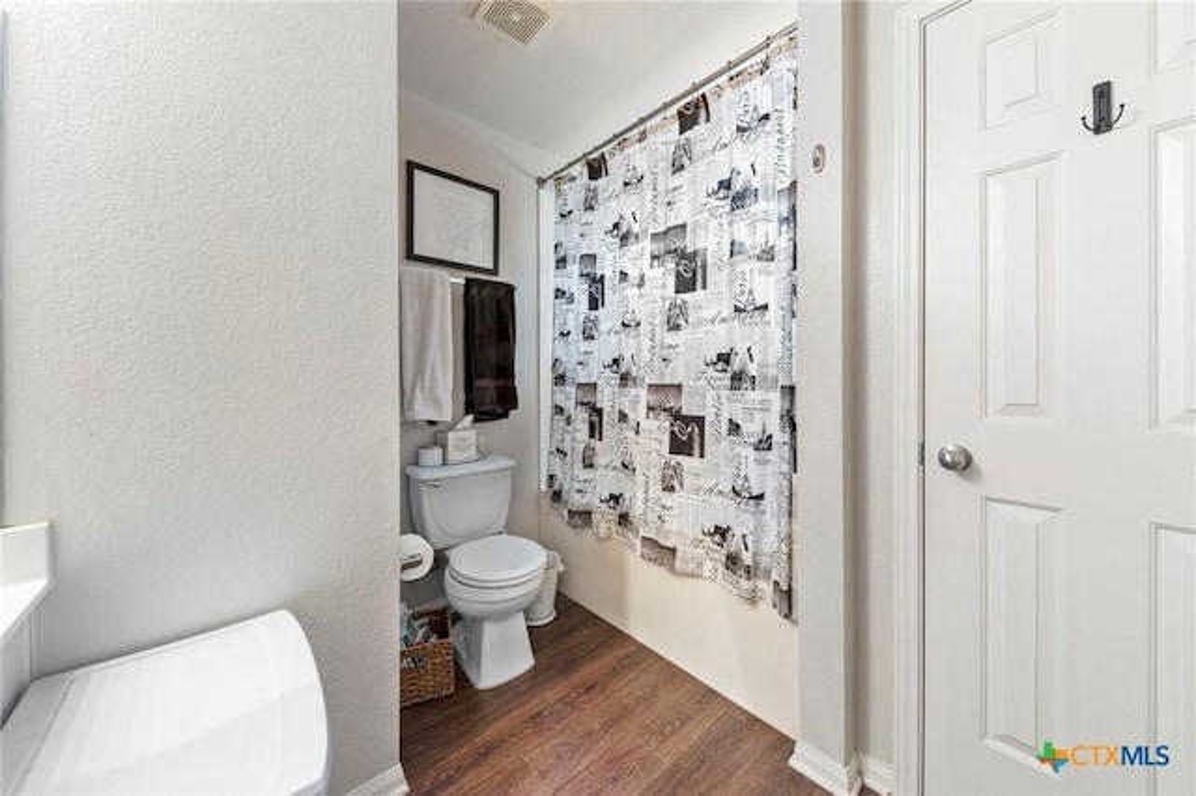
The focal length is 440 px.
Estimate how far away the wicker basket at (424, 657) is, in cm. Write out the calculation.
Edge pixels: (427, 609), (427, 701)
Physical span ≈ 31.7 cm
Span in the image = 701 − 609 = 92 px
Depth = focal length × physical span / span in the image = 440 × 31.7 / 92 = 151.6 cm
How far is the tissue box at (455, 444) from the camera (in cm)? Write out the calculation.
Edge pixels: (436, 441), (479, 441)
Physical span ≈ 18.7 cm
Span in the image = 479 − 436 = 43 px
Depth = focal length × physical span / span in the image = 440 × 18.7 / 43 = 191.3 cm
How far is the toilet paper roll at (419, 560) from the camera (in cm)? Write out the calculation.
Edge pixels: (414, 533), (414, 581)
Physical span ≈ 16.1 cm
Span in the image = 581 − 533 = 48 px
Depth = focal length × physical span / span in the image = 440 × 16.1 / 48 = 147.6 cm
